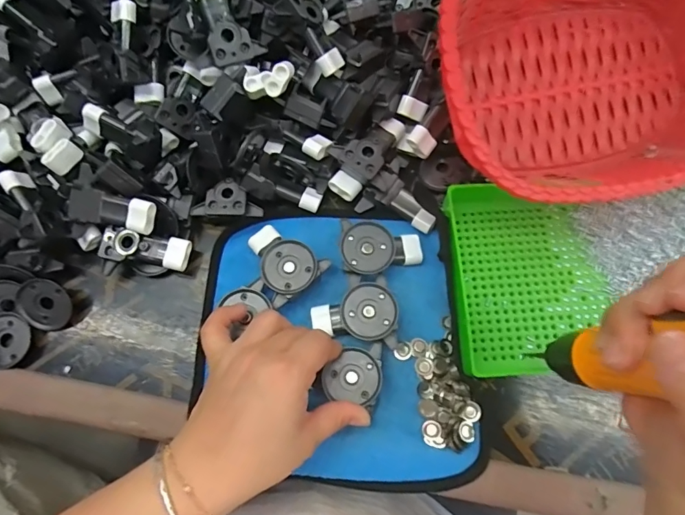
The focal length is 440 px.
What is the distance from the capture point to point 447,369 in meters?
0.334

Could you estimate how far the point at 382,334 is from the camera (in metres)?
0.326

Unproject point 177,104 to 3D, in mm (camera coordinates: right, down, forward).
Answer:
(-142, -130, 376)

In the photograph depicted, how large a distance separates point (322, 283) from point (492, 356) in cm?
14.4

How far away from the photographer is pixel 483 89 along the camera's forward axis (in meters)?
0.351

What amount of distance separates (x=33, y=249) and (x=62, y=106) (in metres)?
0.128

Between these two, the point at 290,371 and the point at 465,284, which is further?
the point at 465,284

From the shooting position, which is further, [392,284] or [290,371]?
[392,284]

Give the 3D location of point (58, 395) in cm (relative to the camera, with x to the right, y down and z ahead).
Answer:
(-21.7, 10.5, 33.4)

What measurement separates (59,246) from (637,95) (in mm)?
500

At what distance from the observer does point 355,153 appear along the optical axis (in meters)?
0.356

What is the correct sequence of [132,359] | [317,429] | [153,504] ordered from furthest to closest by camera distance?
[132,359], [317,429], [153,504]

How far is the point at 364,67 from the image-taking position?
0.368 meters

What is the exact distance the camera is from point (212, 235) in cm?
38.1

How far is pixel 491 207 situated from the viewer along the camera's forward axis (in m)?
0.368

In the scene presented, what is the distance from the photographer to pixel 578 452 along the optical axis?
33.1 centimetres

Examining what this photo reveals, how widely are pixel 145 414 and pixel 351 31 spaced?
354 mm

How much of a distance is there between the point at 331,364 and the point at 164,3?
1.093 ft

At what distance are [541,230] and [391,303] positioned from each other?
0.467ft

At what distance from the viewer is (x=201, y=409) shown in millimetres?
267

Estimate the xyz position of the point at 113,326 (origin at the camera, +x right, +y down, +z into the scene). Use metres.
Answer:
(-0.184, 0.056, 0.353)

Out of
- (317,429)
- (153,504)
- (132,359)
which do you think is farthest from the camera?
(132,359)

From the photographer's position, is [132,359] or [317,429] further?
[132,359]
